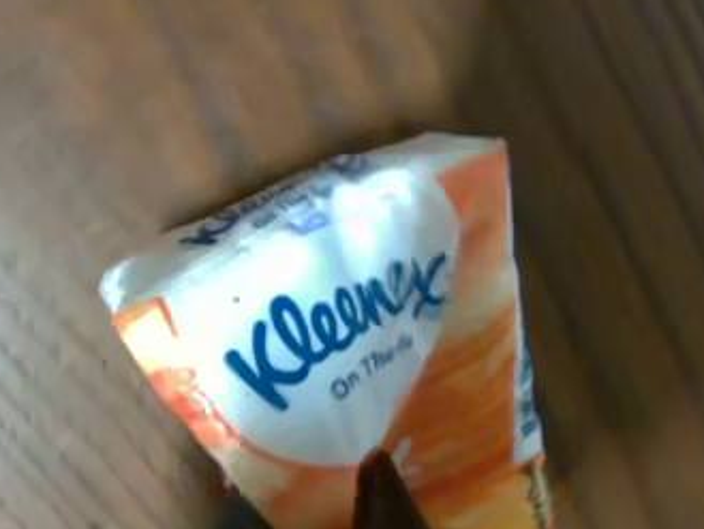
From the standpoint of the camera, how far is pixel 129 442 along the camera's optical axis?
105mm

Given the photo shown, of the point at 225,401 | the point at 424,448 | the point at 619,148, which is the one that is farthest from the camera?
the point at 619,148

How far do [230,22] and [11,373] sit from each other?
0.06 metres

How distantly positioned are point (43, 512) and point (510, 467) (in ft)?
0.23

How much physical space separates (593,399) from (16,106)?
106 millimetres

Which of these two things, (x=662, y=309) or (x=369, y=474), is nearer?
(x=369, y=474)

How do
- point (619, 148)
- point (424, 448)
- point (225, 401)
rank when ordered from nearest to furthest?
1. point (225, 401)
2. point (424, 448)
3. point (619, 148)

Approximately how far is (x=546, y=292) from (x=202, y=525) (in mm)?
69

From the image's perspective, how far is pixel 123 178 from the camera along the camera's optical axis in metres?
0.10

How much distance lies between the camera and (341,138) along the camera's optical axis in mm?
106

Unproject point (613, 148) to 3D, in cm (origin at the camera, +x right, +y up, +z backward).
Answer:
(4.3, 1.9, -11.9)

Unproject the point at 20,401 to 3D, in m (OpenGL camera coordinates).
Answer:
(-0.049, -0.020, -0.099)

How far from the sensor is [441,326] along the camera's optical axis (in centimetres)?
9.3

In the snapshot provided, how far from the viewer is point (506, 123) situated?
11.3 centimetres

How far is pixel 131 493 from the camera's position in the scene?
10.6 cm

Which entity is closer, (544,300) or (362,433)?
(362,433)

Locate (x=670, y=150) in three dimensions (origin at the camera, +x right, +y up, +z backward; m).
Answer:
(0.054, 0.019, -0.122)

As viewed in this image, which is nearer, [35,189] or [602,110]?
[35,189]

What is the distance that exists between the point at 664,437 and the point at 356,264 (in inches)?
3.28

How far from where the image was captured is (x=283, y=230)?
79 mm

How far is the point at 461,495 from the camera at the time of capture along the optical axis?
0.10 meters

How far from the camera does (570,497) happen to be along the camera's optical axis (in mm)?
129

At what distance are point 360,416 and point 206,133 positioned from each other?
0.153 ft
